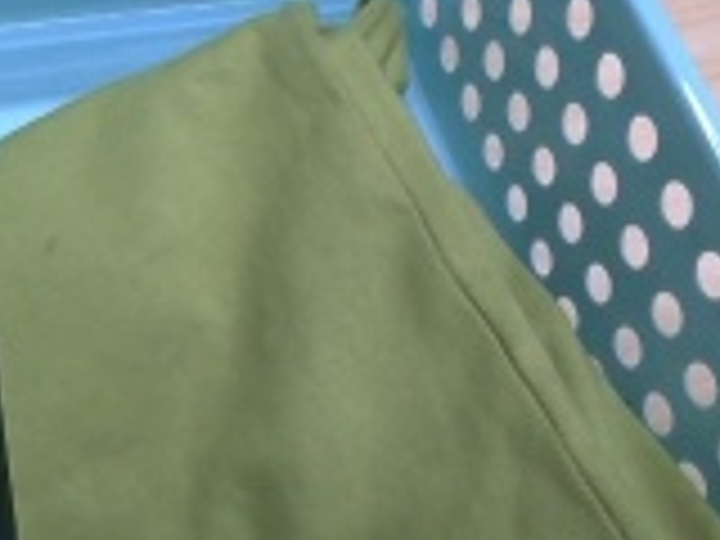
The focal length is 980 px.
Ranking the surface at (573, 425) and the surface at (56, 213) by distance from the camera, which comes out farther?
surface at (56, 213)
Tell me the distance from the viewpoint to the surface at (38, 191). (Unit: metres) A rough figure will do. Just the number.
0.20
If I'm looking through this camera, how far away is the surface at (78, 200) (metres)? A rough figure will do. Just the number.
0.20
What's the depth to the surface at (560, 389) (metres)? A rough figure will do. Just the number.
0.18
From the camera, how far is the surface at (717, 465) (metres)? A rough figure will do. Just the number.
0.18
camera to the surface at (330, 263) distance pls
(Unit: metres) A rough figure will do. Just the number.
0.19
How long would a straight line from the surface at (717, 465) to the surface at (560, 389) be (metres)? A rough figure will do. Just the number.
0.03
